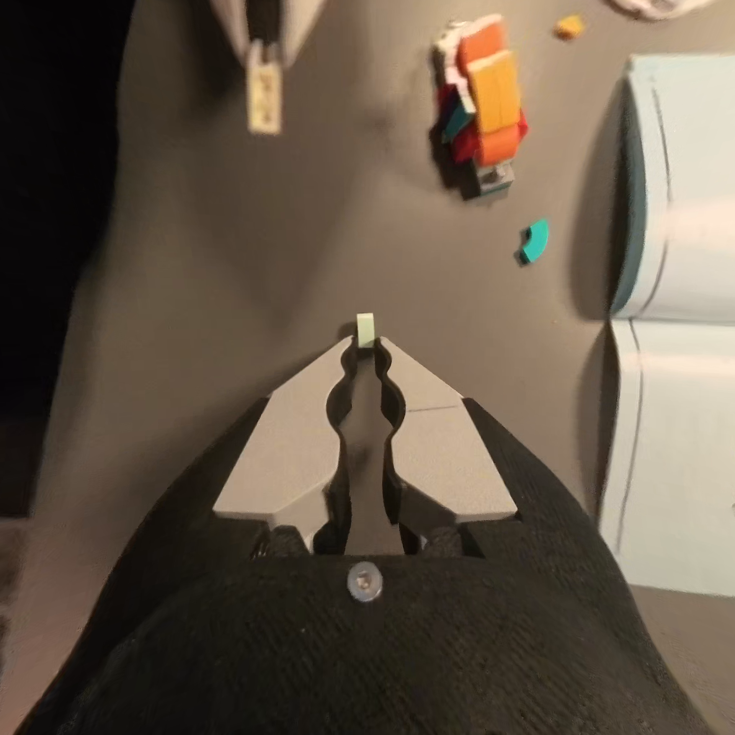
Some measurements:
Please report how much more distance separates the camera from point column 18, row 18 than from point column 292, row 30.
1) 1.8 cm 2) 3.7 cm 3) 2.6 cm 4) 5.2 cm

2

I want to know how far the open instruction booklet located at column 676, row 238 is from the camera.
1) 8.6 cm 2) 19.3 cm 3) 12.9 cm

3

What's the as-the-crow-flies distance from point column 292, row 30 to the open instruction booklet located at column 676, row 238?
1) 32.2 cm 2) 22.8 cm 3) 11.4 cm 4) 16.1 cm

4

What distance separates point column 41, row 438 from the camera?
1) 58.8 cm 2) 32.4 cm 3) 17.9 cm 4) 106.7 cm

3

So which is further, point column 184, row 127 or point column 393, row 466?
1) point column 393, row 466 2) point column 184, row 127

2

Need depth of point column 102, row 539 from the camera.
1) 17.1 cm 2) 32.2 cm

1

What's the z-distance of point column 411, row 249 from the camera?
1) 3.9 cm 2) 9.9 cm 3) 15.7 cm 4) 6.2 cm

3

